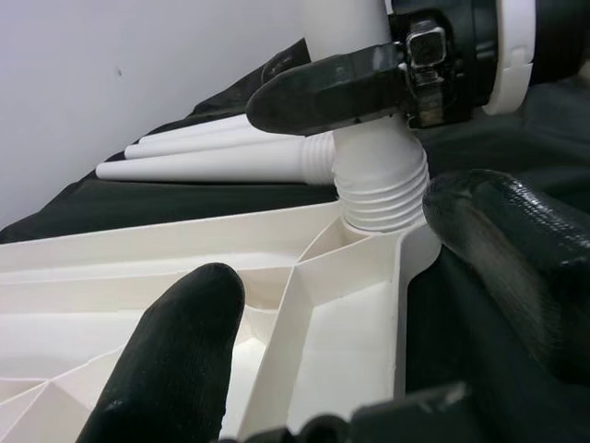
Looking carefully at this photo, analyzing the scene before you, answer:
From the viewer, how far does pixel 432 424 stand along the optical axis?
0.149ft

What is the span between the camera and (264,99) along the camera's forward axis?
164 mm

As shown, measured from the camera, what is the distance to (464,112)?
161 millimetres

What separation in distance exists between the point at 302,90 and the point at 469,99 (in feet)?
0.227

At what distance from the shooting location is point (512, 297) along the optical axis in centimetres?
6.7

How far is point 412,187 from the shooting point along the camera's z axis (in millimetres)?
210

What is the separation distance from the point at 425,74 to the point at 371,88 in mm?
21

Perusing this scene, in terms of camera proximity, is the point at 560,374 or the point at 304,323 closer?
the point at 560,374

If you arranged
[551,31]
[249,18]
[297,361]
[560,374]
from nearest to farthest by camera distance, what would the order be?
[560,374]
[551,31]
[297,361]
[249,18]

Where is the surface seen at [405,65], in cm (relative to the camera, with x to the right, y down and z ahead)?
(4.2, -6.2, 15.0)

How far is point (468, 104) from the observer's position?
158 millimetres

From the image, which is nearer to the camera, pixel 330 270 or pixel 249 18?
pixel 330 270

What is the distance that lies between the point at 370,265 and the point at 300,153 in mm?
129

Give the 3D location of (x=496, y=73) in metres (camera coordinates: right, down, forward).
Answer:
(0.077, -0.057, 0.147)

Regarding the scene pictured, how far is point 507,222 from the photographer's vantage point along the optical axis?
68 mm

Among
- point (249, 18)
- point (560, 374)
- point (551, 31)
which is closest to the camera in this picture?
point (560, 374)

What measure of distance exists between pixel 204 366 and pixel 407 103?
133mm

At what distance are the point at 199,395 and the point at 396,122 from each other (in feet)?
0.529

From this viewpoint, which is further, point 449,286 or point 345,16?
point 449,286

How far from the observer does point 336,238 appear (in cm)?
24.2

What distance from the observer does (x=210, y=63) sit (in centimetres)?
81.8

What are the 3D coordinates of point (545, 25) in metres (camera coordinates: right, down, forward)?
(0.087, -0.069, 0.133)

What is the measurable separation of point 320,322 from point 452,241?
13.5 cm
